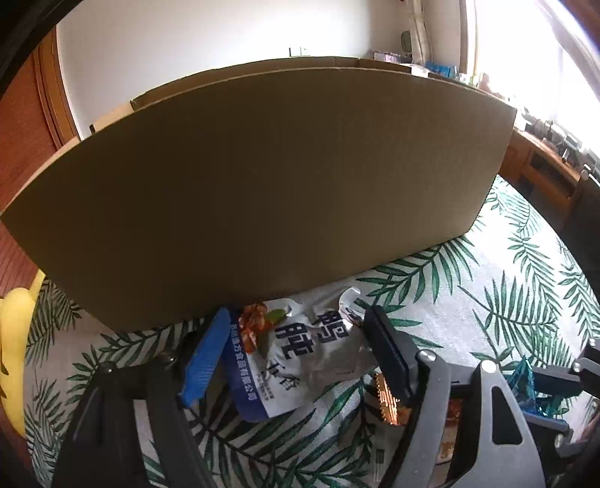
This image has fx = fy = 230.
<question>Please tell me the depth of the white foil snack packet at <300, 356> as seen from the camera. Answer in a sentence.</question>
<answer>In this image, the depth of the white foil snack packet at <300, 356> is roughly 11.2 cm.</answer>
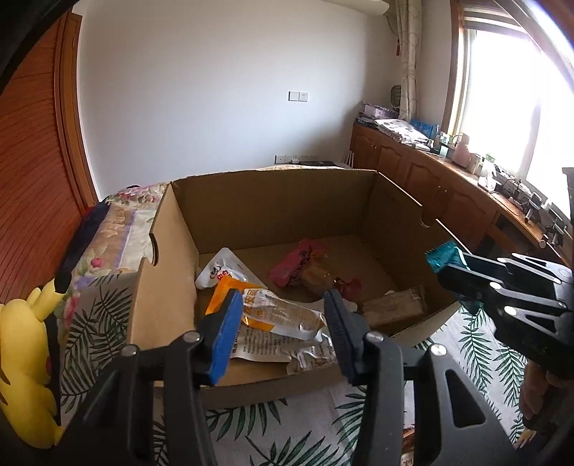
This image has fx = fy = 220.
<question>Please tell me the depth of the shiny blue packet at <443, 254> as seen from the camera. Answer in a sentence.</question>
<answer>In this image, the depth of the shiny blue packet at <443, 254> is roughly 14.2 cm.</answer>
